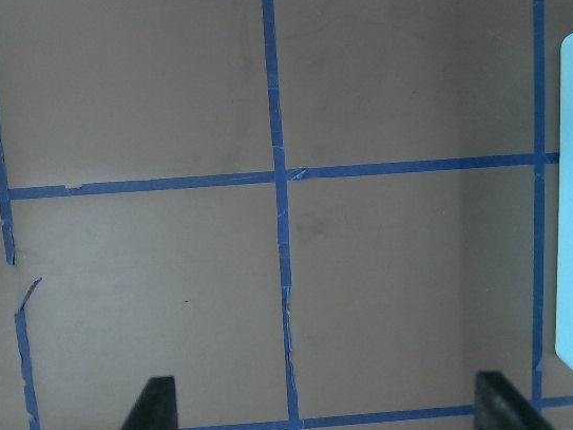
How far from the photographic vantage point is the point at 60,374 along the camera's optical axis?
0.460 m

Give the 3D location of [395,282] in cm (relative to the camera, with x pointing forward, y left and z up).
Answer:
(45.6, -10.1, -6.3)

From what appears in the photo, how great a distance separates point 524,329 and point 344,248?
0.632 feet

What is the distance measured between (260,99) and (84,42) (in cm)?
15.6

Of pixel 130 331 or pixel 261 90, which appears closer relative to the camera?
pixel 261 90

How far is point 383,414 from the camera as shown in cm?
47.7

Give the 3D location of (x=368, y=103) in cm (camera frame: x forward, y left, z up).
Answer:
(42.9, -7.3, 9.9)

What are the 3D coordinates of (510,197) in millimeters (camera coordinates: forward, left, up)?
(447, -206, 17)

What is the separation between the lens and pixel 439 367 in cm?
47.1

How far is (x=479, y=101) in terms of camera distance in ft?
1.417

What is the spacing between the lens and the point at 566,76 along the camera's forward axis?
0.421 meters

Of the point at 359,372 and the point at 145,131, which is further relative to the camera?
the point at 359,372

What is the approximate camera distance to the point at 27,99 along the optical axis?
420mm

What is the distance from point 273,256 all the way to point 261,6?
0.718 ft

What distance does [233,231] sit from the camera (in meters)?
0.444

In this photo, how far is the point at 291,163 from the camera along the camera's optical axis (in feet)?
1.430

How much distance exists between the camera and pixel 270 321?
459 millimetres

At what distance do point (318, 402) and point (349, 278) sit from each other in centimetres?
12.5

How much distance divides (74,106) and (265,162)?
0.564ft

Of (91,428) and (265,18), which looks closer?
(265,18)

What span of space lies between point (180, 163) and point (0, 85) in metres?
0.166
